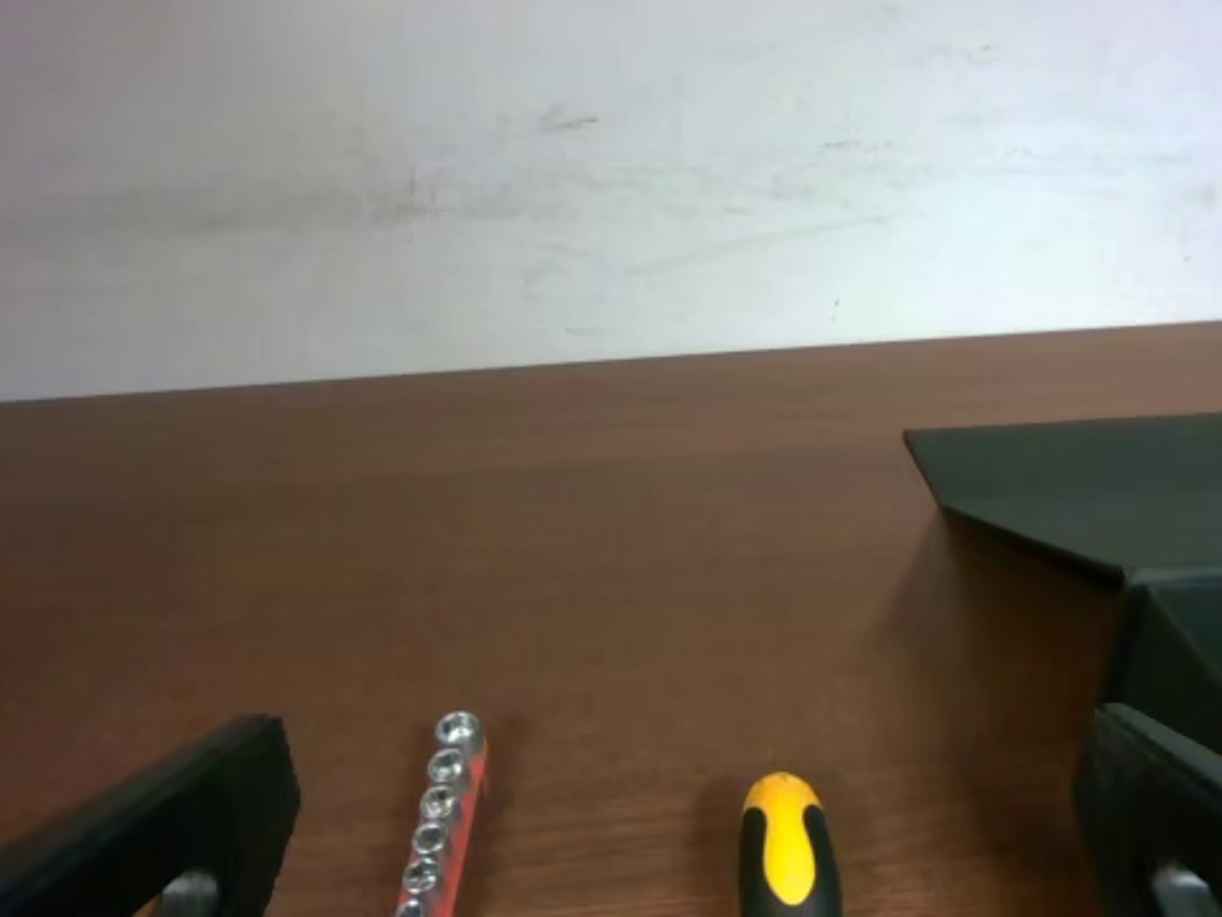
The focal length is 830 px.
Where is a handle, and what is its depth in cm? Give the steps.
Position in the image: (785, 852)
Endpoints: (742, 844), (831, 844)
Size in pixels = 831 − 742 = 89 px
True size ≈ 2.6 cm
Depth = focal length × true size ÷ size in pixels = 830 × 2.6 ÷ 89 = 24.2 cm
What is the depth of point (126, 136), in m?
0.510
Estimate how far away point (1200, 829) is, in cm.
7.3
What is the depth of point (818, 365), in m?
0.590
